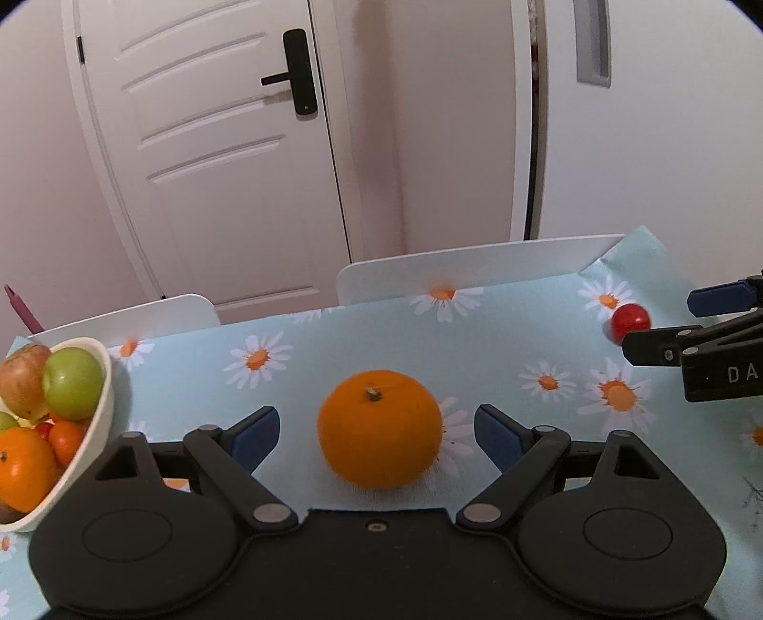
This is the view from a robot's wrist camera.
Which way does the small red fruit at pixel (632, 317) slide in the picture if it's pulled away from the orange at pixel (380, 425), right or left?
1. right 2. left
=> 1. right
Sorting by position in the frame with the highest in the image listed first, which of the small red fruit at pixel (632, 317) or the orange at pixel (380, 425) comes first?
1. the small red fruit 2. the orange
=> 1. the small red fruit
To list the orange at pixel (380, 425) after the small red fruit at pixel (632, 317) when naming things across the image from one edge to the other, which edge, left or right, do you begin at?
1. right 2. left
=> 1. right
